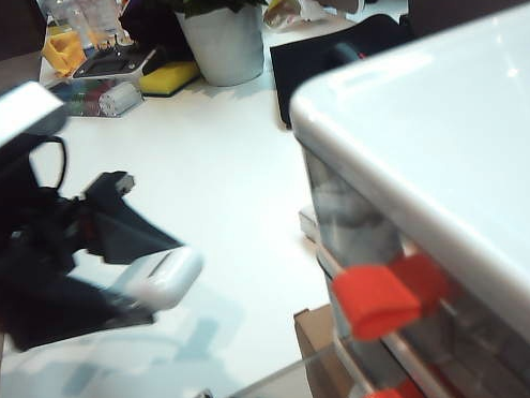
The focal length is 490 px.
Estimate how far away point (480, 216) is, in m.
0.085
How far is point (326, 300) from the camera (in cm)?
42.8
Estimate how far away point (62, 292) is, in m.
0.262
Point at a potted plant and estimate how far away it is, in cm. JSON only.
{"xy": [217, 11], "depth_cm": 83.0}
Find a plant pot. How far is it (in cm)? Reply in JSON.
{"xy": [225, 39], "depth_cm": 86.9}
